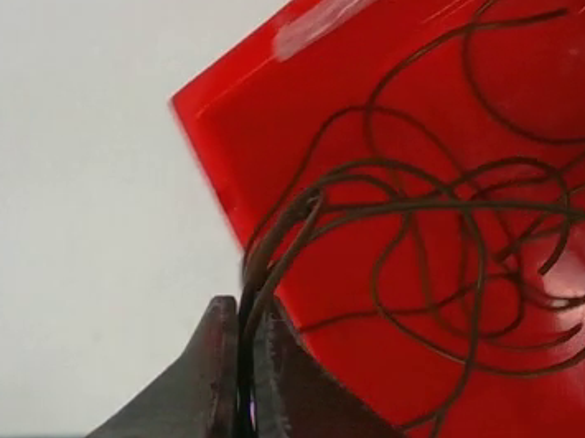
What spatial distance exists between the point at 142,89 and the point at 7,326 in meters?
0.24

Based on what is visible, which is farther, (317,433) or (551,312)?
(551,312)

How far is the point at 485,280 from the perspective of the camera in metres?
0.24

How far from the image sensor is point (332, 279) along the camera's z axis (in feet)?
0.76

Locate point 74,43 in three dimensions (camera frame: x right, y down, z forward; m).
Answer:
(-0.112, -0.090, 0.359)

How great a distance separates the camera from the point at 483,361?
252mm

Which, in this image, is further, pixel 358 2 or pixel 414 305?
pixel 414 305

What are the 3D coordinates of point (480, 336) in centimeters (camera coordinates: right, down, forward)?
(6.5, 4.1, 24.9)

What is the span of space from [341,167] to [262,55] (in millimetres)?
73

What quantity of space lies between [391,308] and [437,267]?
2.1 centimetres

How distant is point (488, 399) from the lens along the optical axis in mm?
253

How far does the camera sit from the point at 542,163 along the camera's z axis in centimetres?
22.6

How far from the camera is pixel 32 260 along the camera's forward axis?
44.4 centimetres

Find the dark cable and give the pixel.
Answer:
(458, 249)

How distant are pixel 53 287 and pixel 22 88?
12.4 cm

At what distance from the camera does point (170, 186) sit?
344 millimetres

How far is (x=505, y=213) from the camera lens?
0.24 meters

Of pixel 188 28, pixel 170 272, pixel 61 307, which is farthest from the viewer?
pixel 61 307
